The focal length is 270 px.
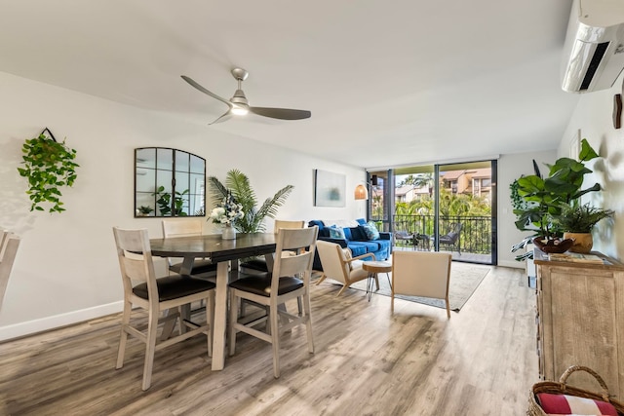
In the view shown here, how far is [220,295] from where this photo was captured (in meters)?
1.99

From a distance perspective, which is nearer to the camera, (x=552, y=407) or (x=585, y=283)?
(x=552, y=407)

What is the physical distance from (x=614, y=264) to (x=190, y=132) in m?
4.22

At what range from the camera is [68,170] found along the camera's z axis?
2.62 metres

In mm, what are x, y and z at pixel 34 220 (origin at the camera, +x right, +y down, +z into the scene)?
(-2635, 120, 2539)

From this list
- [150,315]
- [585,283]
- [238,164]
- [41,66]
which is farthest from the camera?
[238,164]

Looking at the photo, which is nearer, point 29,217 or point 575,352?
point 575,352

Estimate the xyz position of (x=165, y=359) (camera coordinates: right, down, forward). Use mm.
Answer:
(-1127, 1168, 2053)

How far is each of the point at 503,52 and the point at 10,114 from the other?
13.8ft

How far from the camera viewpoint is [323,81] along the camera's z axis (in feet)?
8.22

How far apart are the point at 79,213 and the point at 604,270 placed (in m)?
4.20

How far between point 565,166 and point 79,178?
442cm

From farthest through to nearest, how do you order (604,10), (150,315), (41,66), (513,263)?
1. (513,263)
2. (41,66)
3. (150,315)
4. (604,10)

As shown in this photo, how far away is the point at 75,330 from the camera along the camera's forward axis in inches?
101

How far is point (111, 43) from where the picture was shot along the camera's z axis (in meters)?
1.95

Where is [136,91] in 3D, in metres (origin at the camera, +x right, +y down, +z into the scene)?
(-1.78, -1.18, 2.70)

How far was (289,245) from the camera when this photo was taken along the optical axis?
189 centimetres

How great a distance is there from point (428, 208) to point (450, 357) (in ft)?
16.7

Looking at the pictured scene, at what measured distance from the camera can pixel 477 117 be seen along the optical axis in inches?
135

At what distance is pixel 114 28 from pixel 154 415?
7.95ft

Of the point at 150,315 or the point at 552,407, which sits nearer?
the point at 552,407

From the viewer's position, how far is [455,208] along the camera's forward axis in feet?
21.1

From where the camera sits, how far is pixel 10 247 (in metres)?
1.19
